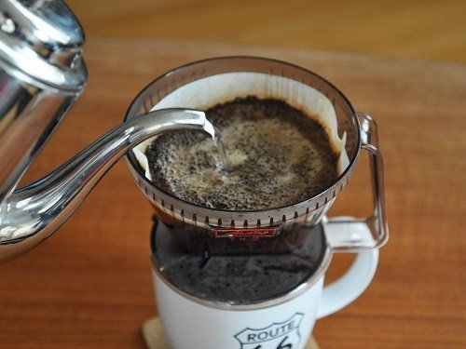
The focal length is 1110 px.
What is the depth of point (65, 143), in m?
0.703
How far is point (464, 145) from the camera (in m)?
0.708
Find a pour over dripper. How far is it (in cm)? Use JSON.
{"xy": [272, 217], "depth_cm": 49.4}
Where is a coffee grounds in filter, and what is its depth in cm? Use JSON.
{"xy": [253, 154], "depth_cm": 55.1}
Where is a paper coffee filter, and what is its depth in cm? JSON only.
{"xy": [245, 88], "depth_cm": 57.7}
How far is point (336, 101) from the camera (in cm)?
54.9
